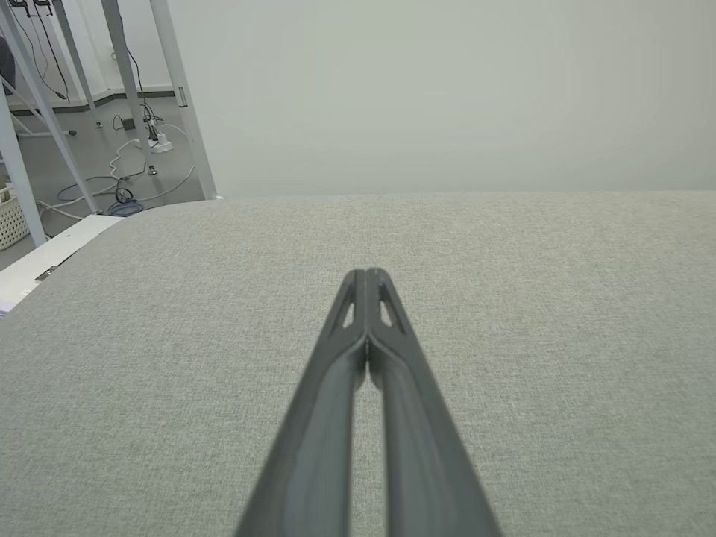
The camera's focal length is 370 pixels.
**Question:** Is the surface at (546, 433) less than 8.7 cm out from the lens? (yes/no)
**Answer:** No.

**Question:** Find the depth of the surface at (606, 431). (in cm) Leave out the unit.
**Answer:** 21.0

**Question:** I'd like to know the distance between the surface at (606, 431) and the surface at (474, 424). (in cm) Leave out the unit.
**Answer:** 7.5

